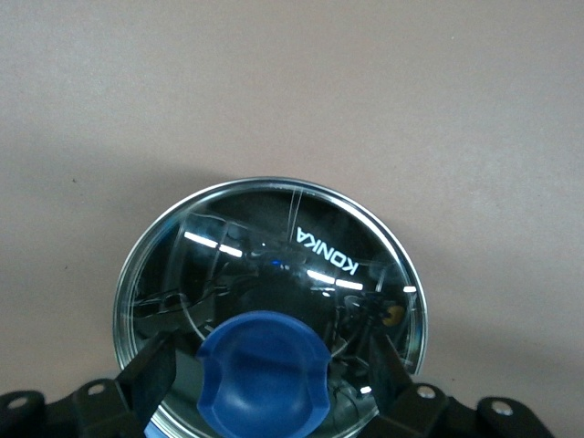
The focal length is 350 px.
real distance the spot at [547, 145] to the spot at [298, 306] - 22.5 cm
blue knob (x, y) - [263, 372]
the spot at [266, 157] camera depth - 26.0 cm
